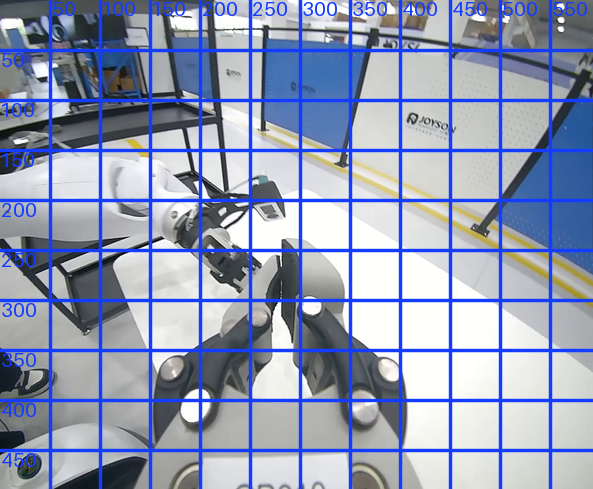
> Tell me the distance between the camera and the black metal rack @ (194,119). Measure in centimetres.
Its depth is about 71.1 cm.
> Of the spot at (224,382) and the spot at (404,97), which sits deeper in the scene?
The spot at (404,97) is further.
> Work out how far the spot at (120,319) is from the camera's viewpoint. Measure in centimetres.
Approximately 86.2 cm.
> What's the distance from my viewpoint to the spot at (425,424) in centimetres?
About 29.6 cm.
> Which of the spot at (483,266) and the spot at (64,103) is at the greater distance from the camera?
The more distant is the spot at (64,103).
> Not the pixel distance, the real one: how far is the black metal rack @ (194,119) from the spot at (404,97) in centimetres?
It comes to 146.0 cm.
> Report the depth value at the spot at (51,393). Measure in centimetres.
Estimated at 63.9 cm.
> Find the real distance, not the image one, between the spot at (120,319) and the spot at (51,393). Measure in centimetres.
Just about 28.9 cm.
